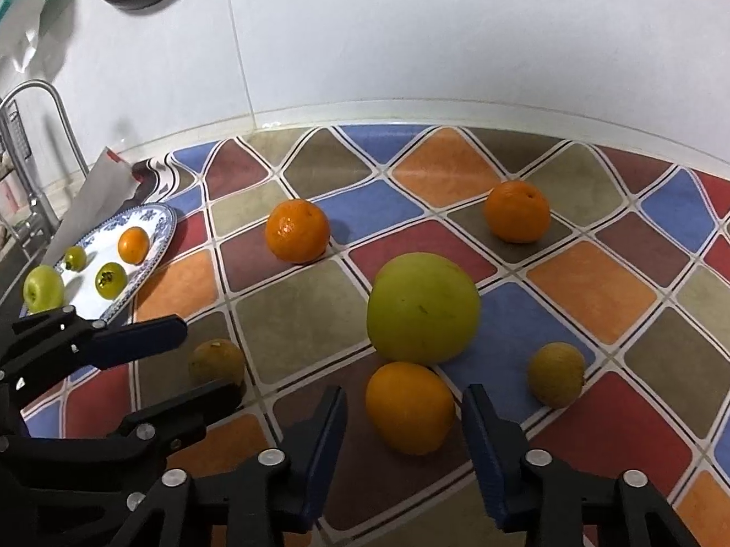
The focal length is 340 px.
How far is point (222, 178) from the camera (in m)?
0.312
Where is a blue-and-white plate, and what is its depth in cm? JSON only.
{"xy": [156, 217], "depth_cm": 26.5}
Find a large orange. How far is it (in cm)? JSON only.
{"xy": [516, 209], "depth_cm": 19.4}
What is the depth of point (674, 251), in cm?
20.5
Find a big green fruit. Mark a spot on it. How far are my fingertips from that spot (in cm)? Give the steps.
Where the fingertips would meet: at (406, 395), depth ≈ 12.9 cm
Big green fruit: at (425, 304), depth ≈ 12.8 cm
Forward = object depth - fingertip depth = 12.8 - 12.9 = -0.1 cm
Right of the fingertips ≈ 0.7 cm
Down from the fingertips ≈ -3.6 cm
Straight-line distance = √(forward² + right² + down²) = √((-0.1)² + 0.7² + (-3.6)²) = 3.7 cm
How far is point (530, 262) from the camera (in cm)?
20.1
